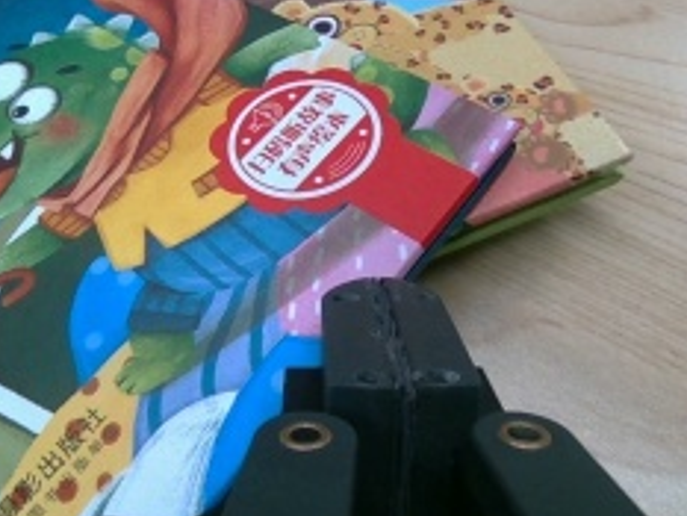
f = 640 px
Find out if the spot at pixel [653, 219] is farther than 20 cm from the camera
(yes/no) No.
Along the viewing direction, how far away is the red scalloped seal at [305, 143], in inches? Approximately 4.4 in.
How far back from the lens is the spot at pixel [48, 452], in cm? Approximately 8.7 cm.
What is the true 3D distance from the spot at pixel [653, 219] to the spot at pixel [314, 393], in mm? Approximately 98 mm.
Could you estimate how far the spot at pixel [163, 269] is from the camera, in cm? Approximately 9.9 cm.
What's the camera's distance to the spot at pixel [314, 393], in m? Approximately 0.081 m.
